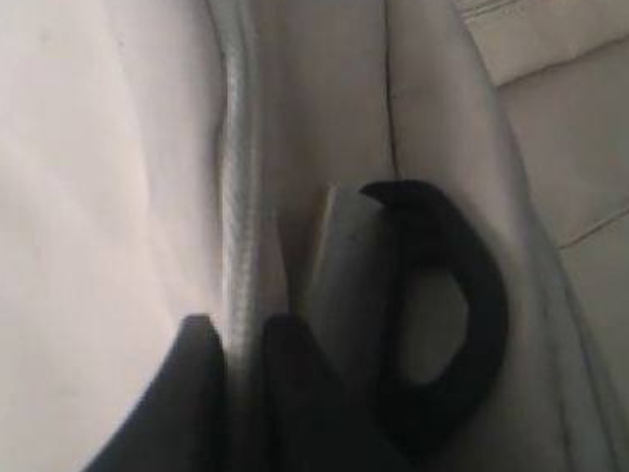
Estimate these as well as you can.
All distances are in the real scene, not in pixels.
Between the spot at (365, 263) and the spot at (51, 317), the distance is 10.7 centimeters.
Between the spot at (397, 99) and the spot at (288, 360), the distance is 7.8 centimeters.
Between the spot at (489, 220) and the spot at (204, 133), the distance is 5.8 centimeters.
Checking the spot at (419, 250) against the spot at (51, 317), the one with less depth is the spot at (419, 250).
